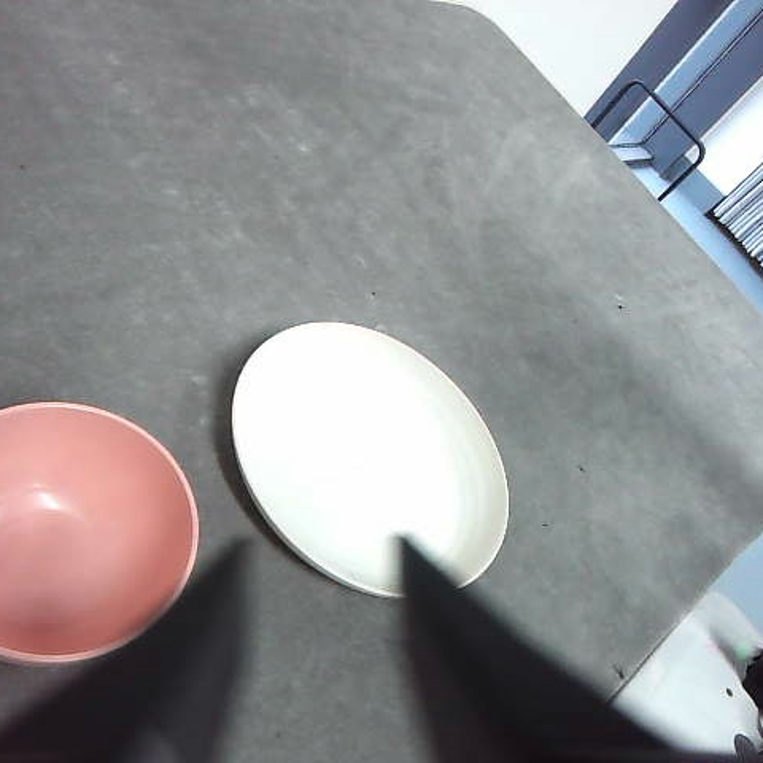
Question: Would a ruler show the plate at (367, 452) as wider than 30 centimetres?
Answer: No

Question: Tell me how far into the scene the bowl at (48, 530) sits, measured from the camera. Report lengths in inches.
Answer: Approx. 13.9 inches

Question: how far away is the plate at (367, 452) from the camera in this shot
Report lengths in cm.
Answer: Approx. 47.9 centimetres

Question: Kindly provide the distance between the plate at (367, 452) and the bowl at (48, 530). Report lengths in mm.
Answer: Approx. 208 millimetres

